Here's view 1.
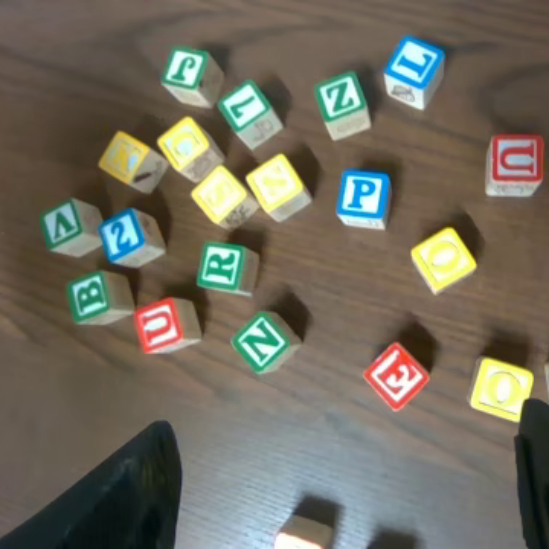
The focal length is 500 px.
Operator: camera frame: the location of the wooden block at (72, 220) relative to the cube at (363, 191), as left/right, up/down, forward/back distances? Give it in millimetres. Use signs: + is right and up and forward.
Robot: [-205, -14, +37]
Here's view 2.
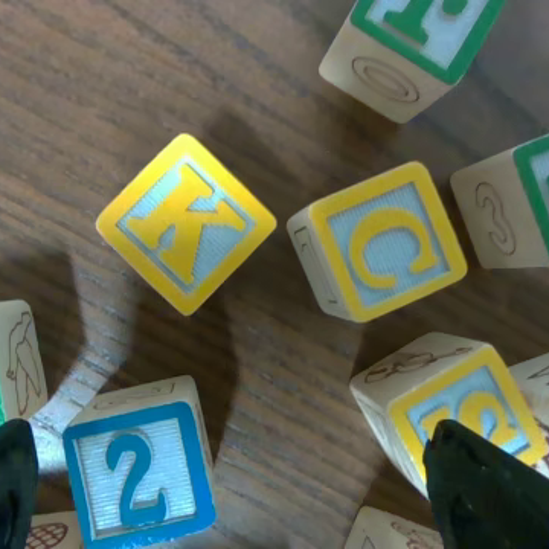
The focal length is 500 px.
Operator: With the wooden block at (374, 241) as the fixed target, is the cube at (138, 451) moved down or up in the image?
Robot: up
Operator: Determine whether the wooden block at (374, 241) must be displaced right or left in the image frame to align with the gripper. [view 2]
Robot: left
